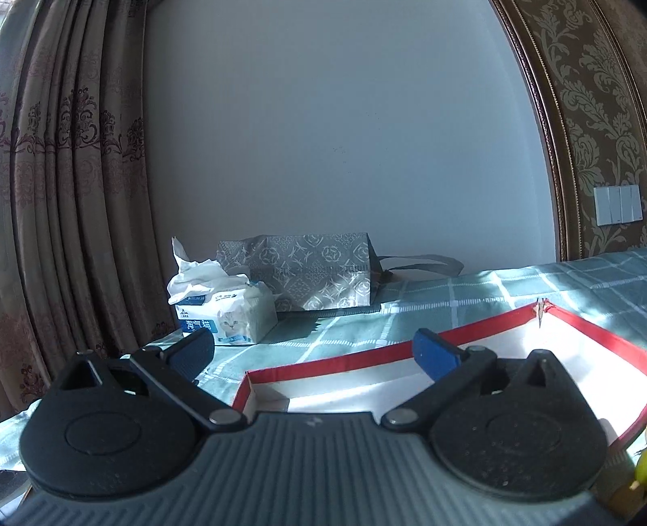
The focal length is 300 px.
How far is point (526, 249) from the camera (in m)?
0.609
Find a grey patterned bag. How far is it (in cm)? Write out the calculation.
Location: (326, 271)
Edges: (298, 235), (300, 310)
Size in pixels = sqrt((300 - 298)^2 + (310 - 235)^2) = 75 px
Actual size: about 12.5 cm
Distance from the camera = focal length * actual size / size in pixels = 300 * 12.5 / 75 = 50.0 cm
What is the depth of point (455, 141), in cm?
63.8
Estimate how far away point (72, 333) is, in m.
0.651
